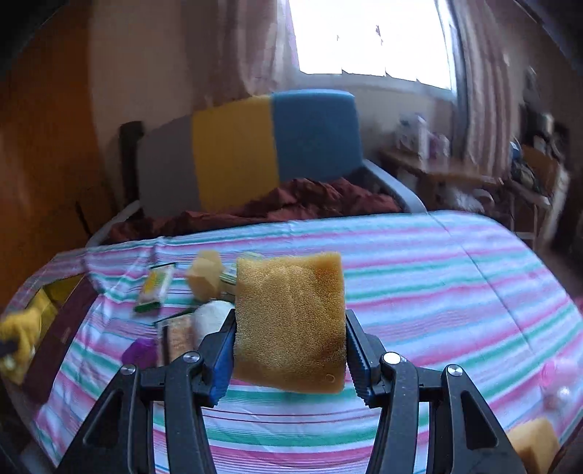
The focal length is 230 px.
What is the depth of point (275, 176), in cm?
92.0
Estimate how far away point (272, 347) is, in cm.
9.5
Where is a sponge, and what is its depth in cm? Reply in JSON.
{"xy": [290, 340], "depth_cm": 9.7}
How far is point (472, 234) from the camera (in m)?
0.38
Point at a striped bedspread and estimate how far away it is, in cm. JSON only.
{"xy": [446, 287], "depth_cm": 27.7}
